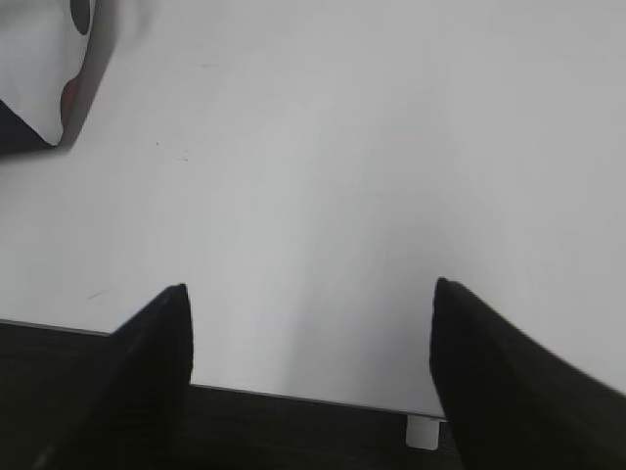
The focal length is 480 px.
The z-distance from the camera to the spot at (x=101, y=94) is 16.5 inches.
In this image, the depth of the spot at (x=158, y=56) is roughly 17.2 inches.
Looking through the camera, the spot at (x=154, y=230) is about 14.2 inches away.
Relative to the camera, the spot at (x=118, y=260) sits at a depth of 13.8 inches.
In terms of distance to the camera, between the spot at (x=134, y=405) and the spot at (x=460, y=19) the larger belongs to the spot at (x=460, y=19).
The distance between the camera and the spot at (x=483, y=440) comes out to 3.6 inches.
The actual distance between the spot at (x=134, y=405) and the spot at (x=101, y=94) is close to 15.5 inches.
